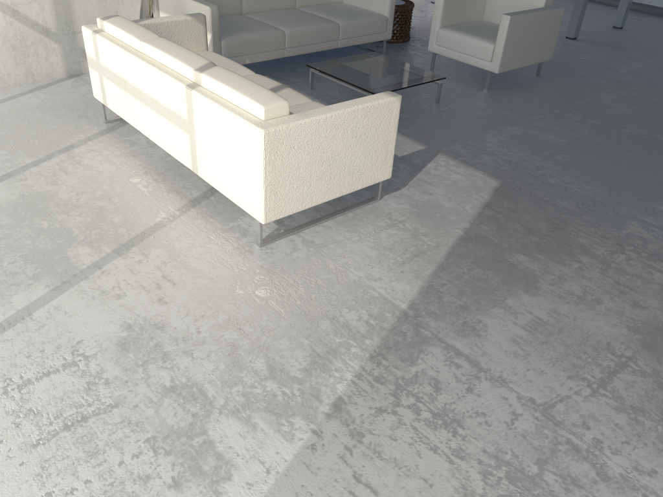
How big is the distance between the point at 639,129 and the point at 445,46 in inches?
65.4

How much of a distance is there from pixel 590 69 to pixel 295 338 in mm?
4610

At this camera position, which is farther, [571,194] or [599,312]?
[571,194]

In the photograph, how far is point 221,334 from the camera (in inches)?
84.4

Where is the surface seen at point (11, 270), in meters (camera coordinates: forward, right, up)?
(2.39, -1.33, -0.09)

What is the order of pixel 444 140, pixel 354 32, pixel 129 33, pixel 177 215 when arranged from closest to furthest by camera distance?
pixel 177 215 → pixel 129 33 → pixel 444 140 → pixel 354 32

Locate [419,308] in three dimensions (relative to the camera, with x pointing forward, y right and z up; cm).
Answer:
(234, 36, -24)

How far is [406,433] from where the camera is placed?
1819 mm

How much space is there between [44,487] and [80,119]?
2.74 m

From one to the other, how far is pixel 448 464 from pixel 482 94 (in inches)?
140

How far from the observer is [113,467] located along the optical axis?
1.66 metres

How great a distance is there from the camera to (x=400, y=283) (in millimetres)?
2466

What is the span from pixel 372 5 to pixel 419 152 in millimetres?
2284

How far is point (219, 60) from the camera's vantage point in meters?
3.69

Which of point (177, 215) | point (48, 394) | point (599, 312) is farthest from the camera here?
point (177, 215)

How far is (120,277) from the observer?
2390mm

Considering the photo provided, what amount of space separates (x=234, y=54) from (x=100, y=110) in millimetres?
1068

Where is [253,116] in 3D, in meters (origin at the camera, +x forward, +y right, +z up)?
(2.38, -0.32, 0.55)

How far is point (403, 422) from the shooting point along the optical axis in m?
1.85

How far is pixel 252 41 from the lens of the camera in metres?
4.33

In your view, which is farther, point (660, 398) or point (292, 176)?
point (292, 176)

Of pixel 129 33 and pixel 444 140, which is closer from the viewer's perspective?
pixel 129 33

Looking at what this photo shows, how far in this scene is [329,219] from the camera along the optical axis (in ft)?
9.39
